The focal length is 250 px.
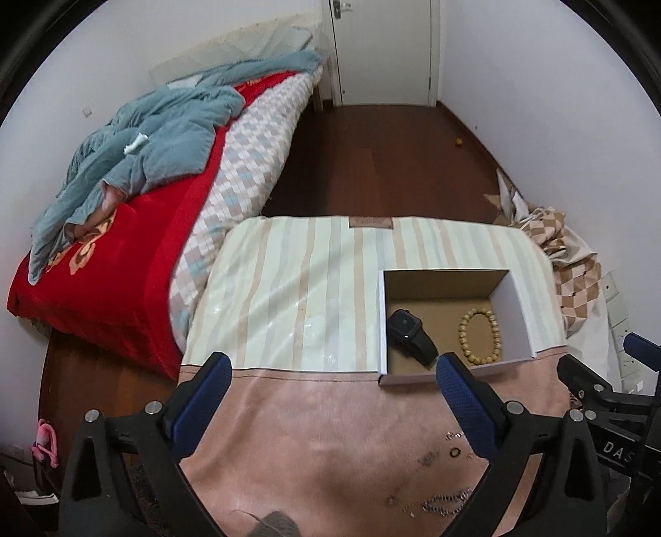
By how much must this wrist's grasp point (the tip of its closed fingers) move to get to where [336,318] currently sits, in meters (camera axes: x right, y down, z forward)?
(0.005, 0.015, 0.200)

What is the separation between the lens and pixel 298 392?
283mm

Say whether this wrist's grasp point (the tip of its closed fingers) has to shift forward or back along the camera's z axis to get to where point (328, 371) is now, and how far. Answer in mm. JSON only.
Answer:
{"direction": "forward", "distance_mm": 163}

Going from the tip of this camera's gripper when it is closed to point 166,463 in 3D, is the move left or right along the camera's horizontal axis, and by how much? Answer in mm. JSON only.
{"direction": "left", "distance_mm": 42}

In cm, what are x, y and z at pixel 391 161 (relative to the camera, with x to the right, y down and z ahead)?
(32.7, -66.1, 127.6)

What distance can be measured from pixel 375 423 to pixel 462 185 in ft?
4.160

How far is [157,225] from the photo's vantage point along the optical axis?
402 millimetres

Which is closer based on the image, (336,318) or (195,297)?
(336,318)

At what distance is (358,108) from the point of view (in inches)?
69.49

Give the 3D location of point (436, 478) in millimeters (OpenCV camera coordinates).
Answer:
(120, 228, 207)

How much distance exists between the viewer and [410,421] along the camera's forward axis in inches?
9.90

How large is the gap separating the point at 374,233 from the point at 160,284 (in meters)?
0.356

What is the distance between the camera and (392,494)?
0.672 feet

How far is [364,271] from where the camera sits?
0.365m

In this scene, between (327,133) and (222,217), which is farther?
(327,133)

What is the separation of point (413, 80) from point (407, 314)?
2.250 metres

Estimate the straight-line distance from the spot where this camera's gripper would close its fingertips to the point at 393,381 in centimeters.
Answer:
15.8

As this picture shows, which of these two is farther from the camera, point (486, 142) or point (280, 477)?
point (486, 142)

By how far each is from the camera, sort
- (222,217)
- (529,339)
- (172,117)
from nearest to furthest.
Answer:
1. (529,339)
2. (222,217)
3. (172,117)

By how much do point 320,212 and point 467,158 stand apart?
1.005 metres

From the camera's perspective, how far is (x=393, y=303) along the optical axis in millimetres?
334

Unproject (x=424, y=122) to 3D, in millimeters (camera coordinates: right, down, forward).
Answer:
(701, -1208, 1573)

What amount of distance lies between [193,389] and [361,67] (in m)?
2.312

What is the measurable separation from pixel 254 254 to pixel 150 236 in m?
0.222

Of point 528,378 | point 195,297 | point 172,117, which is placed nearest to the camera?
point 528,378

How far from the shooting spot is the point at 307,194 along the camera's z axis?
3.817 ft

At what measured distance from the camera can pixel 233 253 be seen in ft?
1.334
